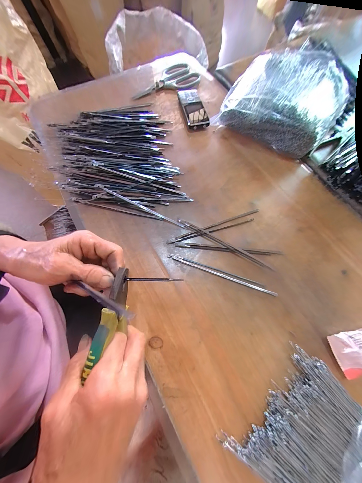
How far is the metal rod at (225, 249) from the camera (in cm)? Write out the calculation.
Edges: (174, 245), (281, 254)
Physical size across the view ≈ 19.1 cm
Apparent size = √((281 − 174)² + (254 − 245)²) = 107 px
Focal length ≈ 150 px
Distance from the camera = focal length × physical size ÷ apparent size = 150 × 19.1 ÷ 107 = 26.8 cm
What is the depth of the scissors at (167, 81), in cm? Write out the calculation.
Edges: (133, 96), (199, 82)
Physical size across the view ≈ 18.1 cm
Apparent size = √((199 − 133)² + (96 − 82)²) = 67 px
Distance from the camera = focal length × physical size ÷ apparent size = 150 × 18.1 ÷ 67 = 40.5 cm
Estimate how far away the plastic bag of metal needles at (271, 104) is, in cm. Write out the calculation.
Edges: (323, 50), (264, 145)
Physical size across the view ≈ 25.1 cm
Apparent size = √((323 − 264)² + (145 − 50)²) = 112 px
Distance from the camera = focal length × physical size ÷ apparent size = 150 × 25.1 ÷ 112 = 33.6 cm
